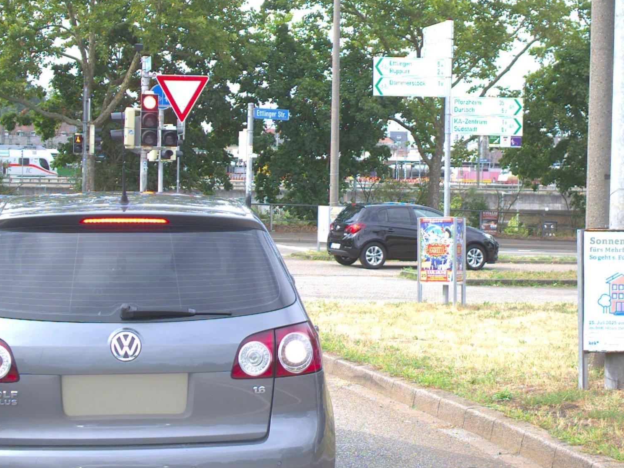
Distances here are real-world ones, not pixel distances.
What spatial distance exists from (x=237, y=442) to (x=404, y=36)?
1559 inches

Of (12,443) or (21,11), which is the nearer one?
(12,443)

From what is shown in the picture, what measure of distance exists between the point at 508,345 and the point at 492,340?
51cm

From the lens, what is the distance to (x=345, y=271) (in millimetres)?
30985

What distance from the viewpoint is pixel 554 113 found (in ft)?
163

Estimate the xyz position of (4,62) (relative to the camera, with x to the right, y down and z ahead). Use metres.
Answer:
(-9.54, -5.29, 44.39)

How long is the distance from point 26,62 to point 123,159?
5184 mm

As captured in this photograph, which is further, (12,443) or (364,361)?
(364,361)

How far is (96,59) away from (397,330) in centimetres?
3066

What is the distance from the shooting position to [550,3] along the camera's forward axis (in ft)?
153

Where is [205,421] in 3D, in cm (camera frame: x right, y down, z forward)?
(-40, 71, 542)

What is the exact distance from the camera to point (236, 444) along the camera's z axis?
5.41 m

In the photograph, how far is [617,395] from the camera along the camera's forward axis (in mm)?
10192

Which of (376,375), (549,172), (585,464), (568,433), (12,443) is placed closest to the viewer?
(12,443)

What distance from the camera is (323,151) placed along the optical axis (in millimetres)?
46887

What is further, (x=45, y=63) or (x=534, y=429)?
(x=45, y=63)

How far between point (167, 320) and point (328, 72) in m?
39.8

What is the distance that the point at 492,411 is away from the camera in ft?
31.5

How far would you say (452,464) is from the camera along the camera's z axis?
8.45m

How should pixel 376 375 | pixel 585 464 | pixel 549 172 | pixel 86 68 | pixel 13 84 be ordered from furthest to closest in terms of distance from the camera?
pixel 549 172 → pixel 86 68 → pixel 13 84 → pixel 376 375 → pixel 585 464

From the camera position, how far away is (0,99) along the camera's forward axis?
151 ft

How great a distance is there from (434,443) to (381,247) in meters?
22.5

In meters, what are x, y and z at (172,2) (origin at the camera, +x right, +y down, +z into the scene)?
(-4.11, -6.76, 42.12)
